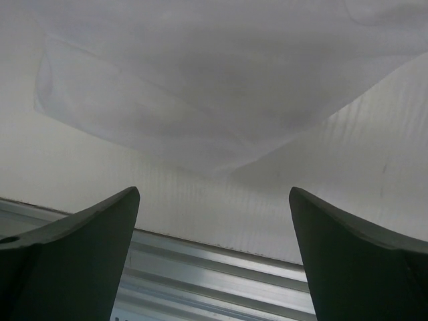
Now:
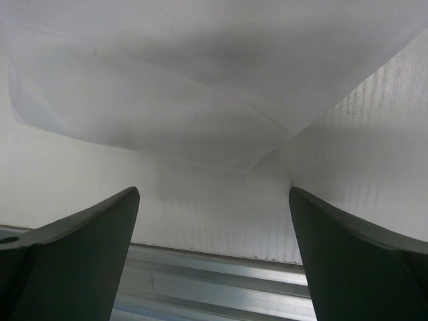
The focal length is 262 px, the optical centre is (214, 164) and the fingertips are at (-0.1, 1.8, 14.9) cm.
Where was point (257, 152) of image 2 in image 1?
[231, 166]
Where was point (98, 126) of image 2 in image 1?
[110, 128]
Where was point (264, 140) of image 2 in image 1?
[237, 158]
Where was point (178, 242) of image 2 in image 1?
[157, 227]
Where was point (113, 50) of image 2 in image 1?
[134, 70]
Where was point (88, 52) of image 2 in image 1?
[113, 69]
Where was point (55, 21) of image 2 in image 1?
[91, 40]
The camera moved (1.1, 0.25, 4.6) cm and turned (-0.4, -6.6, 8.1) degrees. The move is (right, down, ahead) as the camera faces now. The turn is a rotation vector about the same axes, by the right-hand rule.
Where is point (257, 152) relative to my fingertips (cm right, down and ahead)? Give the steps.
Same point in image 1: (231, 166)
Lens distortion: small
With the camera's turn undone = (231, 166) rotated by (0.4, 6.6, -8.1) degrees = (262, 160)
Disparity in y = 160 - 152 = 8 px, too small to triangulate
Depth by eye ≈ 14.8 cm
Right of the camera = (x - centre x) * depth / focal length = (257 - 214) * 14.8 / 262 = 2.4 cm
Down from the camera = (y - centre y) * depth / focal length = (152 - 164) * 14.8 / 262 = -0.7 cm
From the fingertips = (right, down, depth) - fingertips = (2.4, -0.7, 14.8) - (-0.1, 1.8, 14.9) = (2.5, -2.5, -0.1) cm
Between the fingers? no
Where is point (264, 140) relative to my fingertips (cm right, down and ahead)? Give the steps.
Same point in image 1: (237, 158)
Lens distortion: small, but the shift is too small to rely on once the turn is undone
Depth by eye ≈ 14.5 cm
Right of the camera = (x - centre x) * depth / focal length = (264 - 214) * 14.5 / 262 = 2.8 cm
Down from the camera = (y - centre y) * depth / focal length = (140 - 164) * 14.5 / 262 = -1.3 cm
From the fingertips = (right, down, depth) - fingertips = (2.8, -1.3, 14.5) - (-0.1, 1.8, 14.9) = (2.9, -3.1, -0.4) cm
Between the fingers? no
